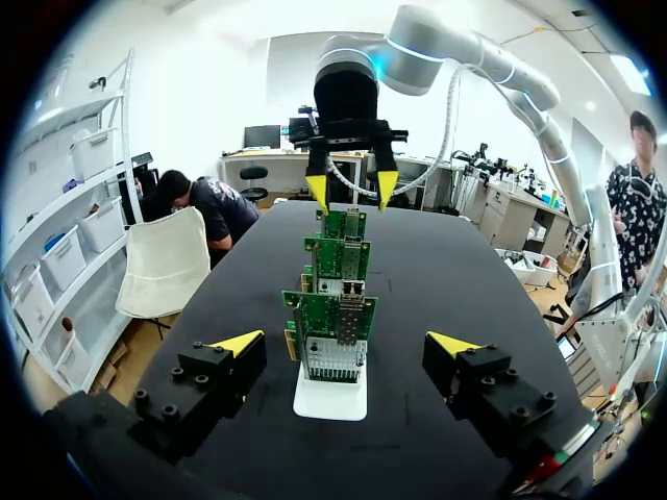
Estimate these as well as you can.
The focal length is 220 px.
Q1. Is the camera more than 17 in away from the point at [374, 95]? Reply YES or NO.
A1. NO

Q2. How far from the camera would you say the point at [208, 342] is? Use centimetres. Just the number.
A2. 25.2

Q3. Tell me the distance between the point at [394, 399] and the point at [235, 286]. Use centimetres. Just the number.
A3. 31.4

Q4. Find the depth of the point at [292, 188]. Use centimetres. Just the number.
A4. 294.1

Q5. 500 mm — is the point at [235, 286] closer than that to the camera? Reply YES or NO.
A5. YES

